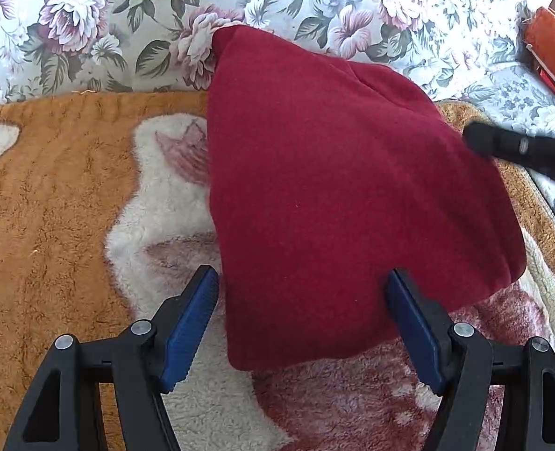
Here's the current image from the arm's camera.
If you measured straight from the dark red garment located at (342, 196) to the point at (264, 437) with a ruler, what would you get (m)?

around 0.121m

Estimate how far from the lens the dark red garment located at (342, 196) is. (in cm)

around 12.6cm

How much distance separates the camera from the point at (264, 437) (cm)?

around 11.0cm

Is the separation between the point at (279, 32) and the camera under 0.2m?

no

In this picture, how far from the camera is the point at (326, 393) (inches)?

around 5.1in

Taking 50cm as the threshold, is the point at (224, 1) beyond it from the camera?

no

